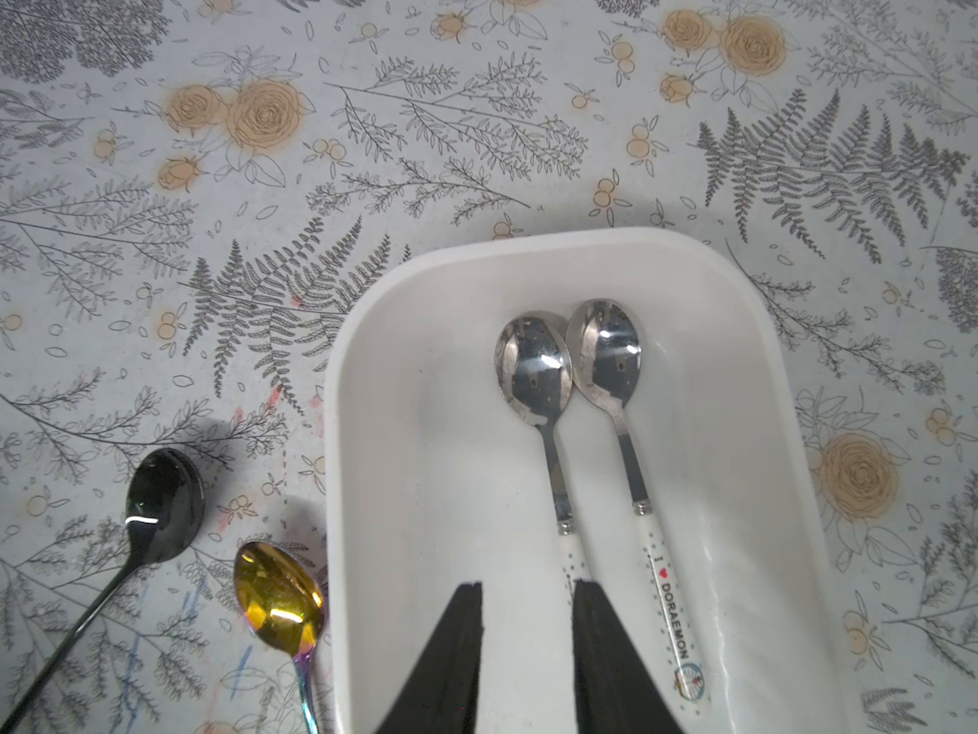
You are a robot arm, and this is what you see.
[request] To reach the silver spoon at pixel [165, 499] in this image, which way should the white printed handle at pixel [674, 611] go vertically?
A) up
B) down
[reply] A
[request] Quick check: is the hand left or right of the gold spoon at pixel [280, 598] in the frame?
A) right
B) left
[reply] A
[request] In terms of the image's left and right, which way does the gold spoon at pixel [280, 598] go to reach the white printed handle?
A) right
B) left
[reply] A
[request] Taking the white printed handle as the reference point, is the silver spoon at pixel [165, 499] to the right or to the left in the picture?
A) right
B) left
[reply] B
